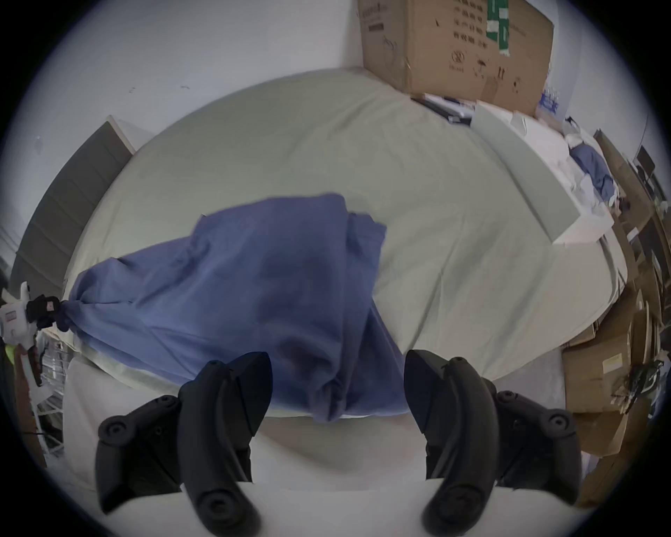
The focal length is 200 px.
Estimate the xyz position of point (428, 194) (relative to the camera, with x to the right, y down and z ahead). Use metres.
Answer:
(0.102, -0.082, 0.194)

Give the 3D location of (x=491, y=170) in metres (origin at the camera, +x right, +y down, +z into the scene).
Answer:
(0.230, -0.145, 0.210)

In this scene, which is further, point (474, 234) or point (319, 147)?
point (319, 147)

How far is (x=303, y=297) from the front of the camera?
18.5cm

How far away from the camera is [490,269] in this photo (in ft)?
0.50

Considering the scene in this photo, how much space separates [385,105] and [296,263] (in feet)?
1.26

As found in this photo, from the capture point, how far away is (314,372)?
15.5cm

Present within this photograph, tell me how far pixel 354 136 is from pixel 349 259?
20.0 cm

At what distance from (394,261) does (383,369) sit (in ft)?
0.31

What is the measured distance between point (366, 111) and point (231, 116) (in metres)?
0.38

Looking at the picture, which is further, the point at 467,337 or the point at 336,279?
the point at 336,279

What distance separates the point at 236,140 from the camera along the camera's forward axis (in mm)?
305

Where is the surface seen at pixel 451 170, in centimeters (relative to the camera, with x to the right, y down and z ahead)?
(15.1, -12.8, 21.1)

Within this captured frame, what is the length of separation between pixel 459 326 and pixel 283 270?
0.17 meters

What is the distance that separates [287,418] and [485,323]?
178mm

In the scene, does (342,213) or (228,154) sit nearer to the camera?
(342,213)

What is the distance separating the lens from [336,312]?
17.4 cm

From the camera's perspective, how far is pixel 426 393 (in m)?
0.09

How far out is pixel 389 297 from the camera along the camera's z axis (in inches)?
5.97

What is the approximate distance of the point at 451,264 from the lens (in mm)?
158

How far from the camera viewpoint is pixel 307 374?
0.510ft

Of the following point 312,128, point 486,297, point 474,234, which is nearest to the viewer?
point 486,297

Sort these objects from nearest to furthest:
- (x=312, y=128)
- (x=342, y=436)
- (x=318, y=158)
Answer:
(x=342, y=436) → (x=318, y=158) → (x=312, y=128)
